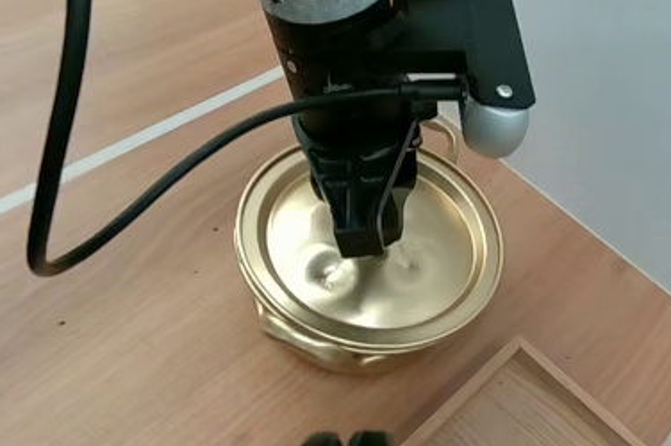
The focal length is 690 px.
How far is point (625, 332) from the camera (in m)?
0.532
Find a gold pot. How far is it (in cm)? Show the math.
Pixel: (354, 313)
Opposite edges: (237, 256), (501, 263)
Apparent size = √((501 − 237)² + (263 − 256)²) = 264 px
Actual size ≈ 16.4 cm
Depth = focal length × actual size ÷ apparent size = 690 × 16.4 ÷ 264 = 42.9 cm
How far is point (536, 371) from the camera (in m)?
0.476
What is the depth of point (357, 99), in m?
0.305
